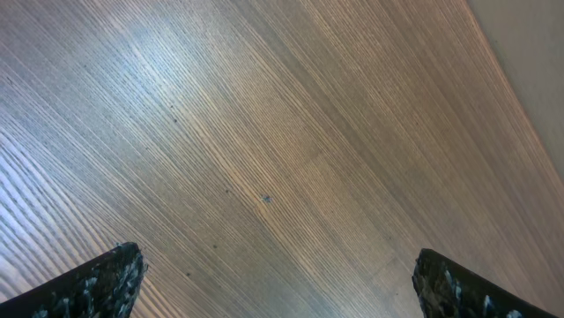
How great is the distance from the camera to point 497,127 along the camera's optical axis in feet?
1.284

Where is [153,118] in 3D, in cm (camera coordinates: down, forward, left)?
(-4.0, 27.8, 12.5)

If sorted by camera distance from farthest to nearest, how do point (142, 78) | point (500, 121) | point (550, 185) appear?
point (550, 185), point (500, 121), point (142, 78)

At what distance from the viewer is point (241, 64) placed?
29.8cm

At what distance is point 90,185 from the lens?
0.265m

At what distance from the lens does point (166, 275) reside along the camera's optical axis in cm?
28.4

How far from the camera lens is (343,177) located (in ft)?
1.090

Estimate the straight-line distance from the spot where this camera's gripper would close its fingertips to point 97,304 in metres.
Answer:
0.052

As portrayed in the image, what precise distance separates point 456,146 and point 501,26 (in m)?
0.161

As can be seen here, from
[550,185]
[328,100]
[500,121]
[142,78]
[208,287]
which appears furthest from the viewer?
[550,185]

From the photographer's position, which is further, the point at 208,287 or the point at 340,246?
the point at 340,246

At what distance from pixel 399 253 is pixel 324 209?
0.118m

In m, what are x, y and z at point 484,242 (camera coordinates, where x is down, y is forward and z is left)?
(0.114, 0.391, -0.279)

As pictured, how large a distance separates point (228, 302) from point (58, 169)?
0.687ft

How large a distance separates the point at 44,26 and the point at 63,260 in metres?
0.211

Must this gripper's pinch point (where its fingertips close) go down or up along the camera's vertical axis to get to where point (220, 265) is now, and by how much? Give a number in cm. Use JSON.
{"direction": "down", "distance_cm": 7.6}

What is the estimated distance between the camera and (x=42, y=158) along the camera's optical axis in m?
0.254

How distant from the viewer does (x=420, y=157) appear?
0.360 m

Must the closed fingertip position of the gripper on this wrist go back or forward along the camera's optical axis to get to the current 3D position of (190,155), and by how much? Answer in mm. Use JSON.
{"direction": "forward", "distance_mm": 192}

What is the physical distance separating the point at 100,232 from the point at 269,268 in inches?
6.71

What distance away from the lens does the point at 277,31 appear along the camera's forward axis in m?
0.307

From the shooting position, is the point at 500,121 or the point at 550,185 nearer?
the point at 500,121

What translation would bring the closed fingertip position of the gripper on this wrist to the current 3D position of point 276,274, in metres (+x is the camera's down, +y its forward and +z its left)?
(0.092, 0.219, 0.006)

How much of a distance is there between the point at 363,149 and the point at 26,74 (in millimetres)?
339

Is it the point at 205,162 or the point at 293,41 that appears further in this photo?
the point at 293,41

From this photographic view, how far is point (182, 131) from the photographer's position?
285 mm

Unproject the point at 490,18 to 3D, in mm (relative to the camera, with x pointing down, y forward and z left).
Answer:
(-182, 365, -268)
